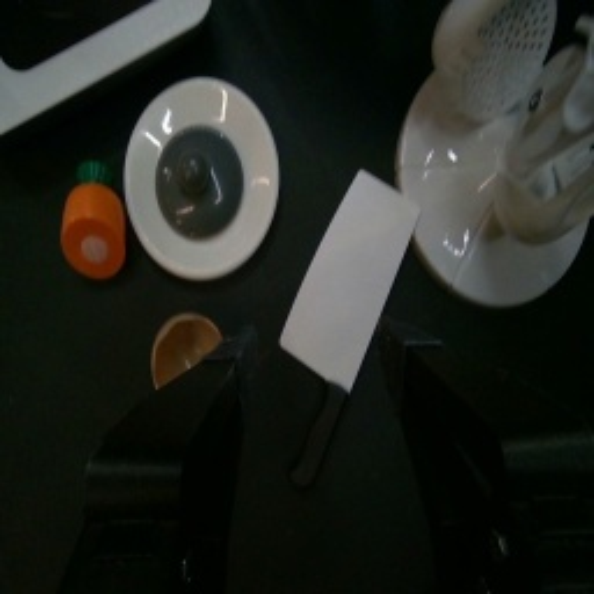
How far back from the lens is the point at (267, 203)?
A. 23 centimeters
B. 11 centimeters
C. 46 centimeters
D. 6 centimeters
Answer: A. 23 centimeters
Tell me the distance between the camera and the point at (274, 409).
A. 23 centimeters
B. 16 centimeters
Answer: A. 23 centimeters
distance camera the point at (388, 504)
A. 23 centimeters
B. 47 centimeters
Answer: A. 23 centimeters
How far off is the point at (490, 337) from whoever took this picture?
A. 81 centimeters
B. 25 centimeters
C. 45 centimeters
D. 148 centimeters
Answer: B. 25 centimeters
Camera-to-point at (530, 323) range?
A. 44 centimeters
B. 8 centimeters
C. 25 centimeters
D. 14 centimeters
Answer: C. 25 centimeters
Along the viewing direction, how far away is the point at (59, 370)?
A. 23 centimeters
B. 13 centimeters
C. 8 centimeters
D. 4 centimeters
Answer: A. 23 centimeters
In the actual world, the point at (274, 409) is how far from the point at (388, 504)?
A. 5 centimeters
B. 8 centimeters
C. 14 centimeters
Answer: B. 8 centimeters
What's the range from the camera to the point at (182, 295)?
A. 43 centimeters
B. 23 centimeters
Answer: B. 23 centimeters
